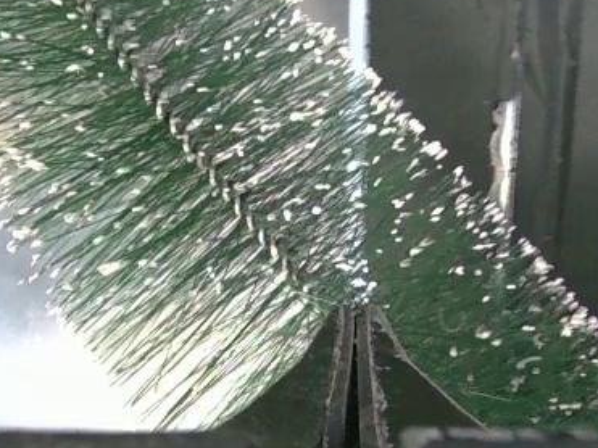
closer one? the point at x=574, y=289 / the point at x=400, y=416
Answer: the point at x=400, y=416
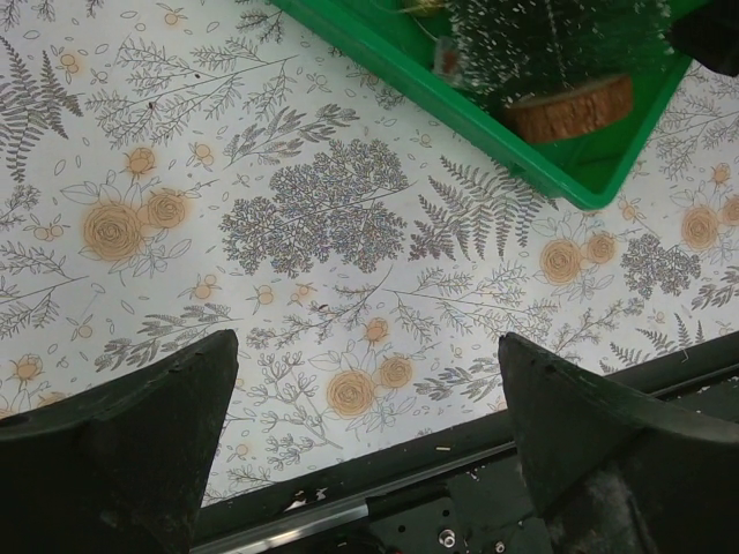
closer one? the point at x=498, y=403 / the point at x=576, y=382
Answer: the point at x=576, y=382
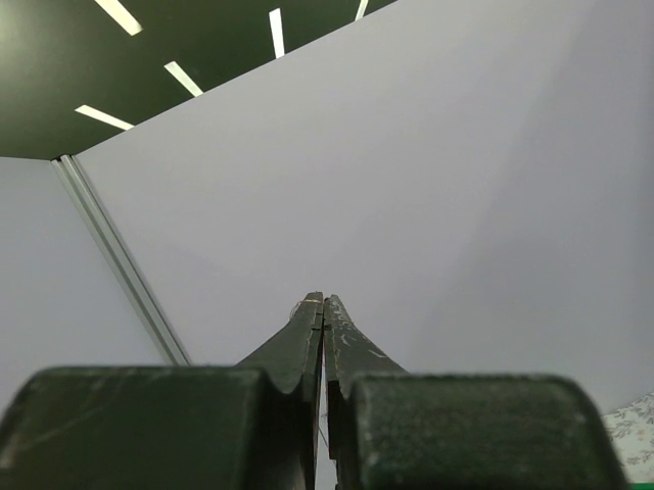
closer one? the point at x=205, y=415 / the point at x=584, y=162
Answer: the point at x=205, y=415
